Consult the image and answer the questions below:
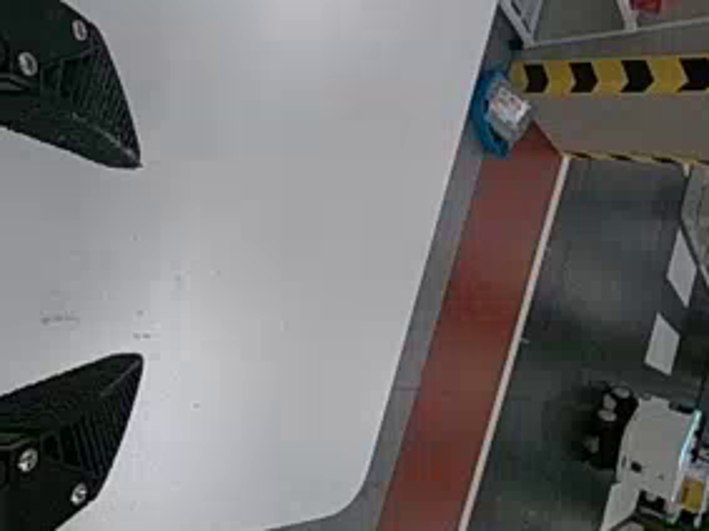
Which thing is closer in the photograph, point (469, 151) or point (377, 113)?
point (377, 113)

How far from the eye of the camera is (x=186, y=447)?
342 mm

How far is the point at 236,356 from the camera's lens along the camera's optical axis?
1.180 ft

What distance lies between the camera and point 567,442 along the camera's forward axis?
13.204ft

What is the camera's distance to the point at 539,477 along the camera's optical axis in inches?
144.43

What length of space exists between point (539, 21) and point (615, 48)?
0.345 meters

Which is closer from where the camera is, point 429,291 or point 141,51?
point 141,51

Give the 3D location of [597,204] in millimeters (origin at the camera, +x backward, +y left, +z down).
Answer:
(-3592, -1588, -402)

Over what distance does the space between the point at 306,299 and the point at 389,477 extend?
1930mm

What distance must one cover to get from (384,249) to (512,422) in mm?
2893

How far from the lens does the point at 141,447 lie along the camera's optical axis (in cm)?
31.5

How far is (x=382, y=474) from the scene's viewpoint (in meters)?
2.097

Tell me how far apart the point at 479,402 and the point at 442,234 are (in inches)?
39.73

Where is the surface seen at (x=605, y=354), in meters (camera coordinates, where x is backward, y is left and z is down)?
(-4.442, -2.017, 0.718)

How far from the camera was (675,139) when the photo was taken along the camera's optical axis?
7.567 ft

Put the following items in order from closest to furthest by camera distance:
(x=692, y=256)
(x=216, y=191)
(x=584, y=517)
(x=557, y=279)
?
(x=216, y=191) < (x=557, y=279) < (x=584, y=517) < (x=692, y=256)

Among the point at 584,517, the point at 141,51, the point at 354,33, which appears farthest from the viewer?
the point at 584,517

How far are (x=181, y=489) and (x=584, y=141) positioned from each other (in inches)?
105.24

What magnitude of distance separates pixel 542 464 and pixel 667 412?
4.517ft

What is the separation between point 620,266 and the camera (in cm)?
431.8

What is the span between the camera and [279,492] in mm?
418

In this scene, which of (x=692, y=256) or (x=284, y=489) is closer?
(x=284, y=489)

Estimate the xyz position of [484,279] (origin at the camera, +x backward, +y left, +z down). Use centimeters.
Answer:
(-246.6, -58.3, 6.2)
